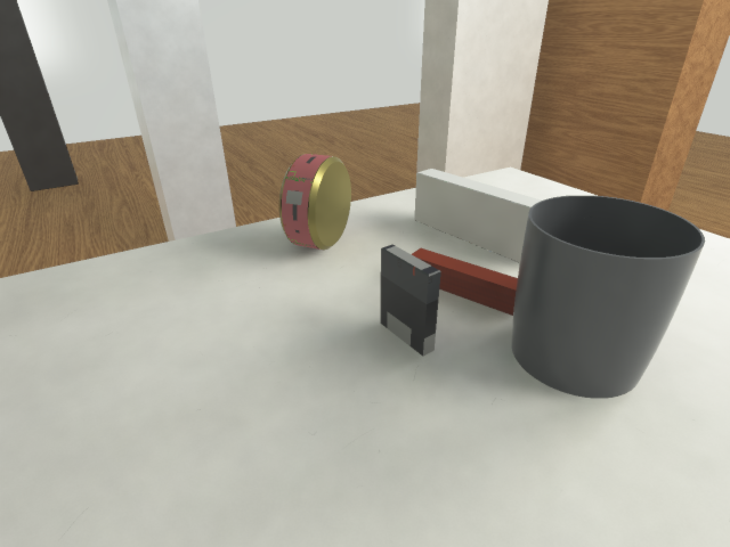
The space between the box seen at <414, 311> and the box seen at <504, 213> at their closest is 5.6 inches.
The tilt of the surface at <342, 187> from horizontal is 90 degrees.
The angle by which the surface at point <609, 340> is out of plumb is 2 degrees.
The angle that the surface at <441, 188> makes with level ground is 90 degrees.
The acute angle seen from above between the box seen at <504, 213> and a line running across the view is 49 degrees.
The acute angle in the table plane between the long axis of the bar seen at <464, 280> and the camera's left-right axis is 38 degrees.
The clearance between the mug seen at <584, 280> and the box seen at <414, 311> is 1.9 inches.
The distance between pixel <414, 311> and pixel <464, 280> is 3.1 inches.
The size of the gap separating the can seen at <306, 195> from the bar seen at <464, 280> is 3.2 inches.
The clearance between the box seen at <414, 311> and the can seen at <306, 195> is 4.1 inches.
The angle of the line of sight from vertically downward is 60 degrees.
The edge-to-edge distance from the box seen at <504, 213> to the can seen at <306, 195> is 2.8 inches.
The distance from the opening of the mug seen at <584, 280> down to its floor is 3.5 inches.
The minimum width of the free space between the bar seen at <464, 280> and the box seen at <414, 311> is 2.2 inches.
